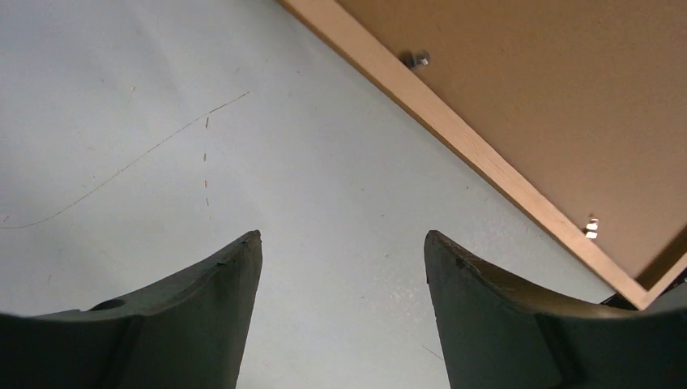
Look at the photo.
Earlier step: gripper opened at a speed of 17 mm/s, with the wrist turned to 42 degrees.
Q: depth from camera for the faint scratch near <121, 170>
[cm]
A: 19
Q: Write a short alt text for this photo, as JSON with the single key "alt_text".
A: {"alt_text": "Two gripper fingers above a scuffed pale surface, with the corner of a wood-edged brown panel at the upper right"}
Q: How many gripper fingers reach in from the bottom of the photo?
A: There are two gripper fingers.
Q: I need to know if the point at <229, 48> is closer than 35 cm to the camera. Write 1 for yes and 0 for no.
A: 1
Q: Tell me the distance from the viewpoint to the moulding near <470, 138>. [cm]
A: 22
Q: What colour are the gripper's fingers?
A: Dark grey to black
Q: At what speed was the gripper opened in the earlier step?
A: 17 mm/s
